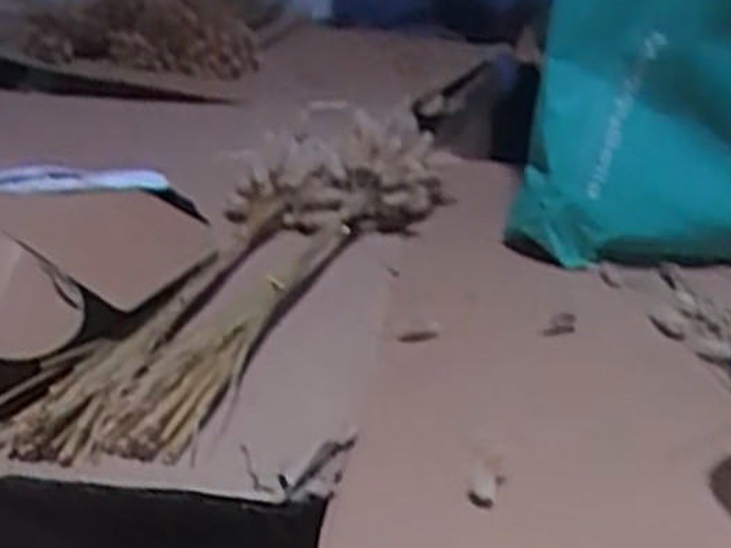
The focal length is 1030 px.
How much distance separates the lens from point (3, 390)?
2.114 ft

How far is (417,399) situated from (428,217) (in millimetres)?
363

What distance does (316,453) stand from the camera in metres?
0.648

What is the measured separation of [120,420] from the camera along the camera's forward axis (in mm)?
659

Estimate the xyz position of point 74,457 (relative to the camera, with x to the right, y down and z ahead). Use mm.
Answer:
(-183, 116, 653)

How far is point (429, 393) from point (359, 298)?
185mm

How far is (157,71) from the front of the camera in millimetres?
1656

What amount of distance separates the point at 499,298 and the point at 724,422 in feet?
0.747

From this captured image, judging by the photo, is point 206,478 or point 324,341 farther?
point 324,341

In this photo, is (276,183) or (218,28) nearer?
(276,183)

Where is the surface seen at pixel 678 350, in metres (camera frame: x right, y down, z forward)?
(0.262, 0.064, 0.861)

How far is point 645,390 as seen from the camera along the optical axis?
801 millimetres

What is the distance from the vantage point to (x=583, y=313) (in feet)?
3.015

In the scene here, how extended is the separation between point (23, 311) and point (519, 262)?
505mm

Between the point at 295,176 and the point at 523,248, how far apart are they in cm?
24.1

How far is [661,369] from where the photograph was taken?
2.731ft

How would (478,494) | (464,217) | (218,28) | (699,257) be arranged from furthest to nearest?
(218,28) → (464,217) → (699,257) → (478,494)

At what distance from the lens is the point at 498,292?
0.917m

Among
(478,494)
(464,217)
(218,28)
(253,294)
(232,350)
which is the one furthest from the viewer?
(218,28)

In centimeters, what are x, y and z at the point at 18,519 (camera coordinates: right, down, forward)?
(-25.8, 18.3, 77.0)

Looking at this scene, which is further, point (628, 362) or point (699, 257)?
point (699, 257)

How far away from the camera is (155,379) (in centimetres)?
69.2

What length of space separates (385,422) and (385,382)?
0.066 meters
